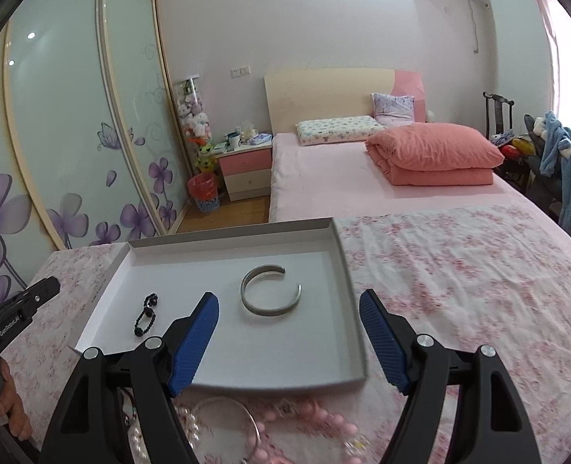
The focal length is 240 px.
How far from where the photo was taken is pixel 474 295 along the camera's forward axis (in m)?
0.196

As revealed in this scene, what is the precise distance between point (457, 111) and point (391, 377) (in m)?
2.879

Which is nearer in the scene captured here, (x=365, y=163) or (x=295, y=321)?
(x=295, y=321)

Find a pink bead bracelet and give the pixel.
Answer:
(309, 440)

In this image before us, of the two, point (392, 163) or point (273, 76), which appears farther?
point (273, 76)

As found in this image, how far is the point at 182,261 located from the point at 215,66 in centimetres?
208.8

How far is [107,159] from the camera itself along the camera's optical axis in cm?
106.7

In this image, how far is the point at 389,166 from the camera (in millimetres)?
1101

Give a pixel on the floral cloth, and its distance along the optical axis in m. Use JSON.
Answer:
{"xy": [463, 268], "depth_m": 0.231}

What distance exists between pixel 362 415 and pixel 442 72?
108.91 inches

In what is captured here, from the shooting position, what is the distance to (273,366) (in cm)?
18.4

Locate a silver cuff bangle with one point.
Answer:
(270, 293)

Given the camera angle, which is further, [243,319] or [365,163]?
[365,163]

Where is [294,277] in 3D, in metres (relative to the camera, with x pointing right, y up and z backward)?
(0.010, -0.052, -0.269)

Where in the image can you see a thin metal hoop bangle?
(233, 429)

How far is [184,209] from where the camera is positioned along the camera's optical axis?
6.613 feet

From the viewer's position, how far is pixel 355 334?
0.624ft

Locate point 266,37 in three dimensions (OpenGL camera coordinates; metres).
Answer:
(-0.170, 1.689, -1.533)

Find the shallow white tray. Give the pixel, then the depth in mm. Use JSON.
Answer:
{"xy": [347, 292], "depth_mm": 222}

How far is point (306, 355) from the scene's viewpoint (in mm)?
189

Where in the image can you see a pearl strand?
(188, 431)

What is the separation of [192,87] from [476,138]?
2.067 m

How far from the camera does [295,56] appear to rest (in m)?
1.645
